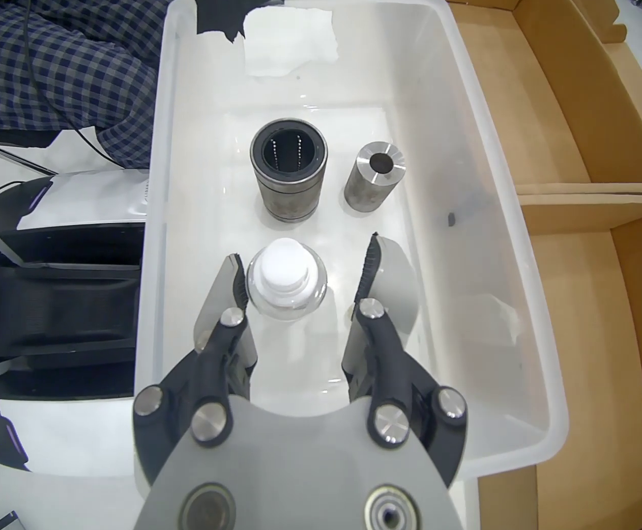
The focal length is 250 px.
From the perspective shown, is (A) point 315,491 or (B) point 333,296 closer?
(A) point 315,491

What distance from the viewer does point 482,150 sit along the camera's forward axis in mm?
138

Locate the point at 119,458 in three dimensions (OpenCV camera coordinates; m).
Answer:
(-0.326, 0.316, 0.360)

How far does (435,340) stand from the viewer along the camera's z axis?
0.20m

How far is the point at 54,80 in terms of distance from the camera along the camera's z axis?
0.973 ft

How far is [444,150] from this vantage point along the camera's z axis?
173 mm

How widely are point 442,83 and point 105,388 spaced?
63.1 cm

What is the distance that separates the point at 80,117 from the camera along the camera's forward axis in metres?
0.35

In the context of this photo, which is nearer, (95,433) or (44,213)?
(95,433)

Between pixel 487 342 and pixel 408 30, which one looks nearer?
pixel 487 342

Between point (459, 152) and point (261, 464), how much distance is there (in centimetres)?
18.9

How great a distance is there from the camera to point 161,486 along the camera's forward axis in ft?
0.15

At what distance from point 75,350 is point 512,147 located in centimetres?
76.7

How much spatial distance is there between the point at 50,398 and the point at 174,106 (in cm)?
52.6

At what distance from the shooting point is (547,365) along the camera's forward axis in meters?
0.11

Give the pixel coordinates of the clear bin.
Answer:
(482, 209)

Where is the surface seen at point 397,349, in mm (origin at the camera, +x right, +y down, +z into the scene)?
(24, 27, 79)

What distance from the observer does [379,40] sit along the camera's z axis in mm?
184
